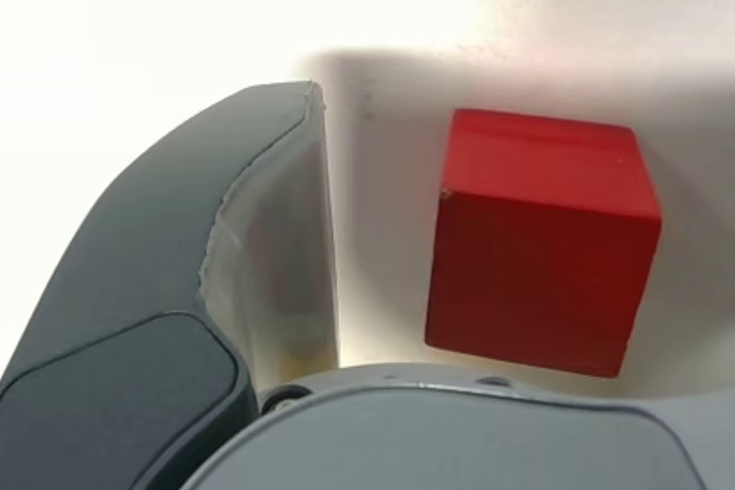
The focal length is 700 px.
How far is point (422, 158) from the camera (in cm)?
17.4
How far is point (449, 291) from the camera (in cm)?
13.9
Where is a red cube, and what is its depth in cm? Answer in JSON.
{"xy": [547, 228], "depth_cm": 13.1}
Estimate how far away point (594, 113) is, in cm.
15.8
